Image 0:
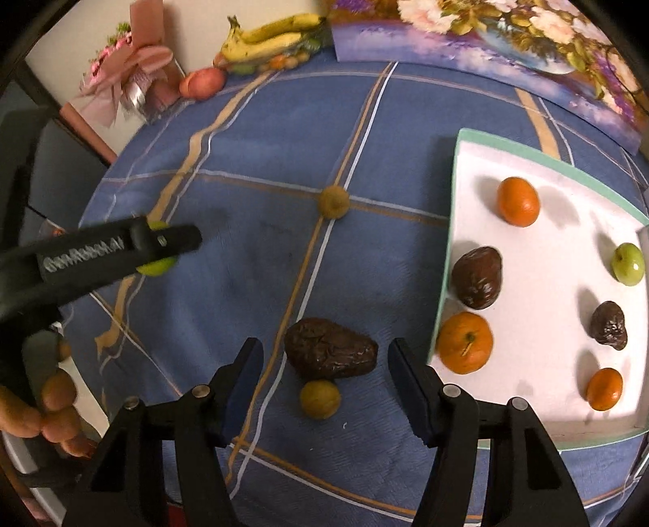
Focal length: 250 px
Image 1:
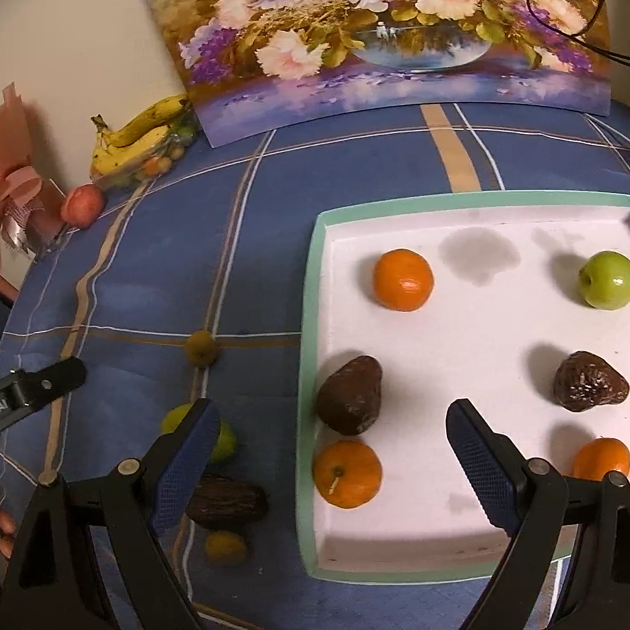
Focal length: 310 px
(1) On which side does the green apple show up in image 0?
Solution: Left
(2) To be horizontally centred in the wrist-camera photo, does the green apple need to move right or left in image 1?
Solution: Left
